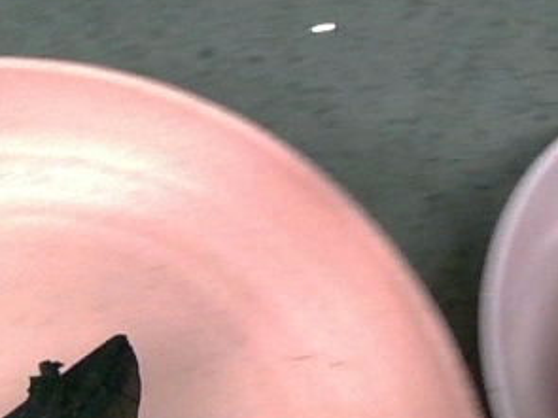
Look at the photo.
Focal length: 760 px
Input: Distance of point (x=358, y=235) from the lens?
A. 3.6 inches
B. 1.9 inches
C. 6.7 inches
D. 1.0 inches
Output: C
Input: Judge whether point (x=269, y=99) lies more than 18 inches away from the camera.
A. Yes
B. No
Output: B
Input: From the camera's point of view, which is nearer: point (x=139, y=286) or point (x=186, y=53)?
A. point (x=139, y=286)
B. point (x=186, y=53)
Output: A
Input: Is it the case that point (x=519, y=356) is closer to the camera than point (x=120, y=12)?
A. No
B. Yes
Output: B
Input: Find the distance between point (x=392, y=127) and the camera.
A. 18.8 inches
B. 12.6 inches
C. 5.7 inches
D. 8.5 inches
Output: D
